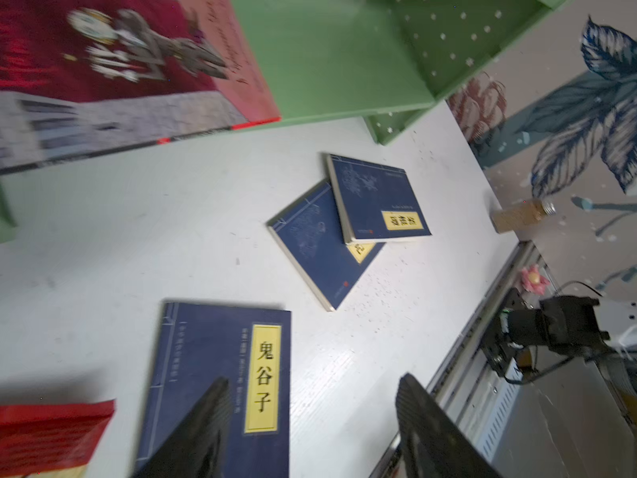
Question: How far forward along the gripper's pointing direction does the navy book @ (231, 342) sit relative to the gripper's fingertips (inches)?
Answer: About 5.3 in.

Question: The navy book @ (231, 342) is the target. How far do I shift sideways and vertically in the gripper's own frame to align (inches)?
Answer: Move the gripper 3.3 in left and 5.0 in down.

